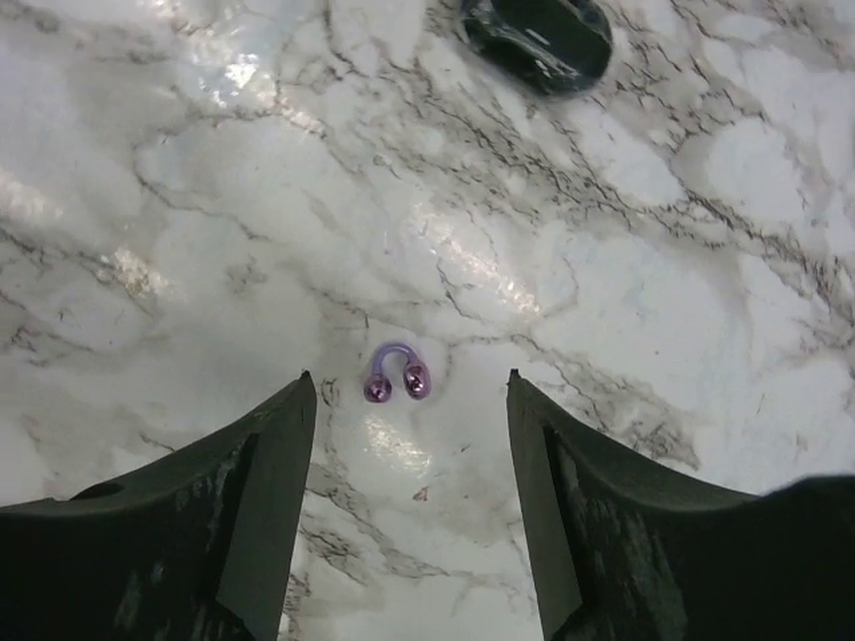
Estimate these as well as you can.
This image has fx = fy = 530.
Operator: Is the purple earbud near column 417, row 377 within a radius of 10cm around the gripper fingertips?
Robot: yes
